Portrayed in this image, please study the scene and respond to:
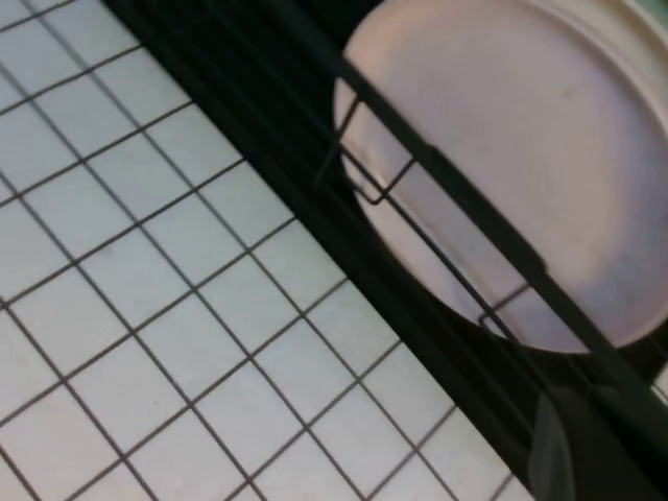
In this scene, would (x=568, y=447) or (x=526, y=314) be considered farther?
(x=526, y=314)

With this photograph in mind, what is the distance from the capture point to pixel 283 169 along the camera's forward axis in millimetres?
398

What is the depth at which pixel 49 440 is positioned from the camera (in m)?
0.312

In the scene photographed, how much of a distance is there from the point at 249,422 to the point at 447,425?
0.118m

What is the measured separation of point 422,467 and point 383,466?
0.97 inches

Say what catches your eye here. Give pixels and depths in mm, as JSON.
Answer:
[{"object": "plate", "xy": [501, 135], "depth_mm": 329}]

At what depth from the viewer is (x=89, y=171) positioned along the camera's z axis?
1.205ft

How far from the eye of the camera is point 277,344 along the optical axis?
1.202ft

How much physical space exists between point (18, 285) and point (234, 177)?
13.5cm

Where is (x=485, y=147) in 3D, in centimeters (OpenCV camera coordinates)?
(8.5, -5.8, 33.5)

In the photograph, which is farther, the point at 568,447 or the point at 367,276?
the point at 367,276

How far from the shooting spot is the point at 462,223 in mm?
366

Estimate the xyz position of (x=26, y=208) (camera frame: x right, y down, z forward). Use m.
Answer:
(-0.165, -0.027, 0.352)

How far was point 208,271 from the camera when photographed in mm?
365

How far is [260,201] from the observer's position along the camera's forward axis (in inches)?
15.33

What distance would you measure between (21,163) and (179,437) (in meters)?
0.178

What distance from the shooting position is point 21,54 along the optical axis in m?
0.378
